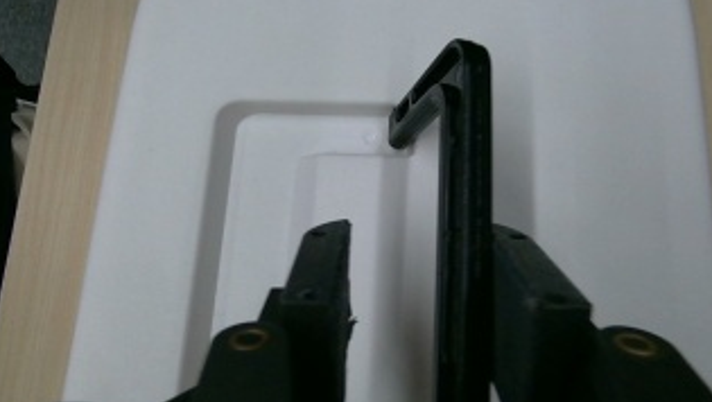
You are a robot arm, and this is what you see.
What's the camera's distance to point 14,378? Point 14,378 appears at a camera distance of 27.8 centimeters.
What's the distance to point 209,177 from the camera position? From the viewpoint of this photo, point 209,177 is 14.7 centimeters away.
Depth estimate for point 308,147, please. Looking through the camera, point 308,147 is about 15.0 centimeters away.
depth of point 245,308 The distance from the camera to point 245,308 is 13.9 centimeters.
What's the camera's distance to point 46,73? The distance between the lens and point 46,73 is 32.8 centimeters.
